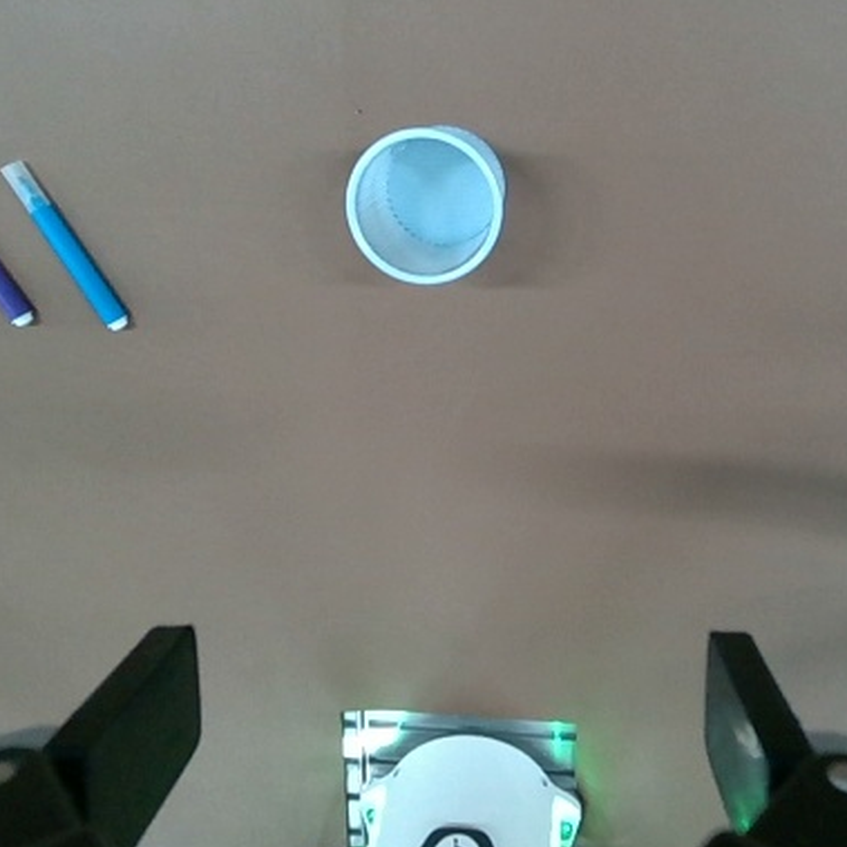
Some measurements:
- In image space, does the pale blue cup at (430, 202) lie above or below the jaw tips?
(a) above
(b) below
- a
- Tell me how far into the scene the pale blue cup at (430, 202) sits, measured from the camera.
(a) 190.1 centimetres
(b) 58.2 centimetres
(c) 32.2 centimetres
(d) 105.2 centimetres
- b
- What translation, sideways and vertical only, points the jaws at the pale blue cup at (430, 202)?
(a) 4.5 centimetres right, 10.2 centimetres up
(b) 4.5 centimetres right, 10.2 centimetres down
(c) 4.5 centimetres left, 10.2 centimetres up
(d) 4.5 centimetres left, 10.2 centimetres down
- c
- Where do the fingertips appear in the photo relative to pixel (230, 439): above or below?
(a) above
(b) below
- b
